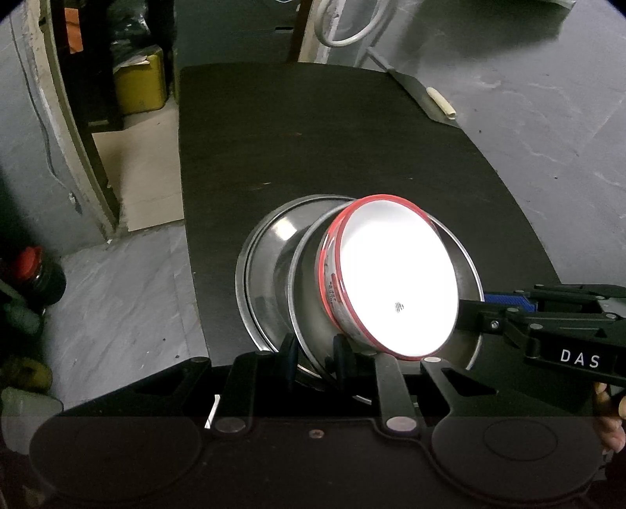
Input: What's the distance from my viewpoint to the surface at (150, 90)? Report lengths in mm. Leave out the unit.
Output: 1157
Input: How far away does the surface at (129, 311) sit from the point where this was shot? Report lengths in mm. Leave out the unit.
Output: 855
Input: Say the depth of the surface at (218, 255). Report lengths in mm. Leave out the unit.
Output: 234
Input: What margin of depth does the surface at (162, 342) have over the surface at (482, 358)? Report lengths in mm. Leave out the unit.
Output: 595
